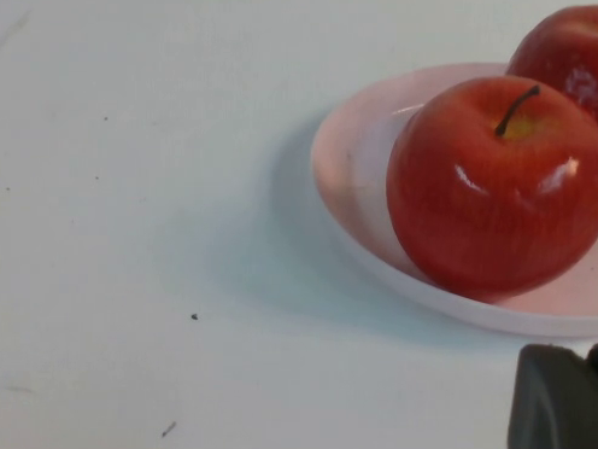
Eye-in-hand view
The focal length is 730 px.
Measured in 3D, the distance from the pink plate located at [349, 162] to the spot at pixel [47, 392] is 170 mm.
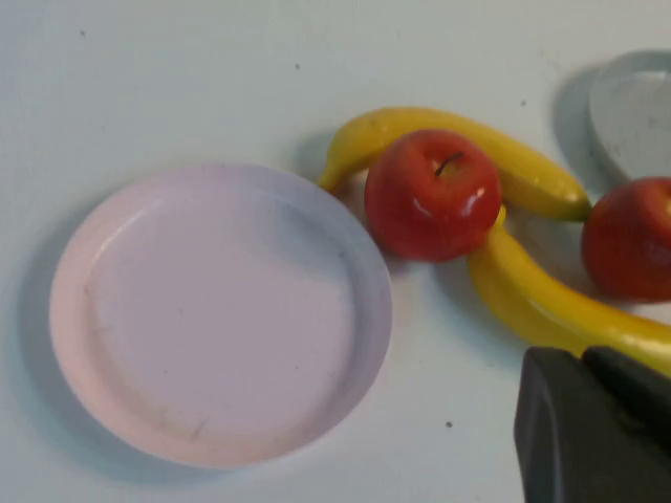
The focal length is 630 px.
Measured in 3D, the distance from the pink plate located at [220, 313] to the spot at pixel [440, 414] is 134 mm.
